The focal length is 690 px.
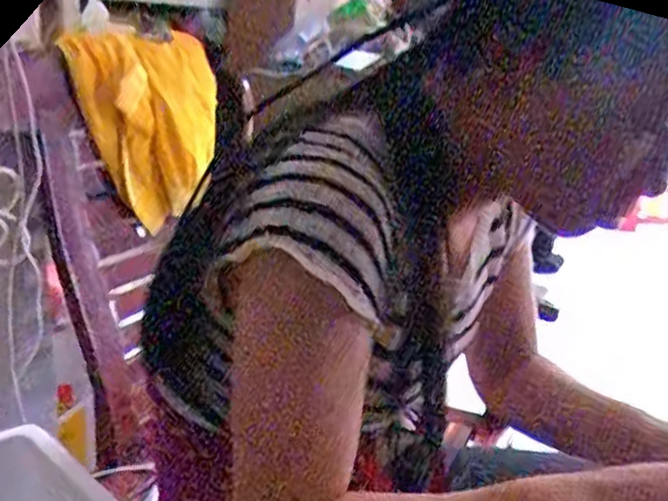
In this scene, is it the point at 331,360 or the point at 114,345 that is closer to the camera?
the point at 331,360

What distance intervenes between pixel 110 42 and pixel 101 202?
242 millimetres

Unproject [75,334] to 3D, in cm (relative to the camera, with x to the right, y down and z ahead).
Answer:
(-36.4, 11.9, 97.9)

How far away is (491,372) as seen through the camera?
0.718m

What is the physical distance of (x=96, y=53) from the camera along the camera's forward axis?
1018mm

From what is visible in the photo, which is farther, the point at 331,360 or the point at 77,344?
the point at 77,344

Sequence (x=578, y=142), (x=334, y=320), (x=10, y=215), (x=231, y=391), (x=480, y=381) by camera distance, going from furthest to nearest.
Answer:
1. (x=10, y=215)
2. (x=480, y=381)
3. (x=231, y=391)
4. (x=334, y=320)
5. (x=578, y=142)

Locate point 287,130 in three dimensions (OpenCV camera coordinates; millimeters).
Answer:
(-35, -89, 517)

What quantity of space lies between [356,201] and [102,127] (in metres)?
0.659

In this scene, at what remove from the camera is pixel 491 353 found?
2.334 feet

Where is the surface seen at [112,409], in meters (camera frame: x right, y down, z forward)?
(-0.312, 0.224, 0.977)

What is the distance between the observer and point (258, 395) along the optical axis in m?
0.532

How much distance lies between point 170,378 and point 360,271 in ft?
0.861

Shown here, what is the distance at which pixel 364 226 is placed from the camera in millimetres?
444

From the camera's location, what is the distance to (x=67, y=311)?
977 millimetres

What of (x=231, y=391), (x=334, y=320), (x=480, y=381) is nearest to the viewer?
(x=334, y=320)

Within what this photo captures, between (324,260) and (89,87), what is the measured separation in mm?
686

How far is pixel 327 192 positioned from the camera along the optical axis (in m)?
0.463

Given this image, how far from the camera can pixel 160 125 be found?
41.18 inches

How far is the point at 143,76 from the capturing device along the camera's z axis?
1.032 metres

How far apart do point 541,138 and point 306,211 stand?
0.533ft

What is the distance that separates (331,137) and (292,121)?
0.044m

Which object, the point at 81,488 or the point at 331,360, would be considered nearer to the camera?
the point at 331,360
